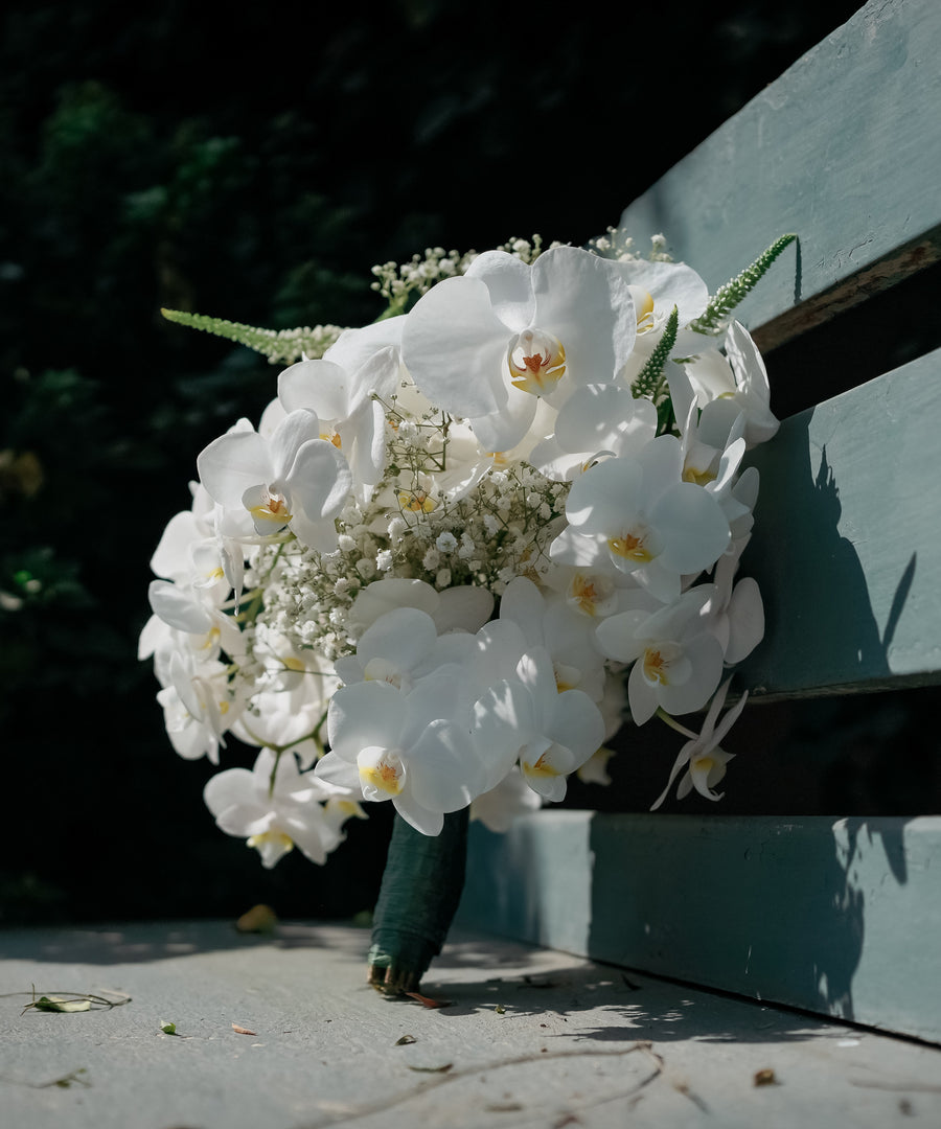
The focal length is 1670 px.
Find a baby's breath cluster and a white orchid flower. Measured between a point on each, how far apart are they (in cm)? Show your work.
Baby's breath cluster: at (439, 269), depth ~ 80.4 cm
White orchid flower: at (518, 338), depth ~ 69.4 cm
Offset across the image ~ 5.9 cm
Depth offset = 80.4 - 69.4 = 11.0 cm
Total distance = sqrt(offset across the image**2 + depth offset**2) = sqrt(5.9**2 + 11.0**2) = 12.5 cm
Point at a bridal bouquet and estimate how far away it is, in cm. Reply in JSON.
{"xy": [467, 558], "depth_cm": 71.4}
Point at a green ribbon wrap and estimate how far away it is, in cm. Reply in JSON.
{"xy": [416, 901], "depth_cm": 78.4}
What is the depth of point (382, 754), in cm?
67.9
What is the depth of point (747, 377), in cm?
75.0
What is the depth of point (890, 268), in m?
0.72
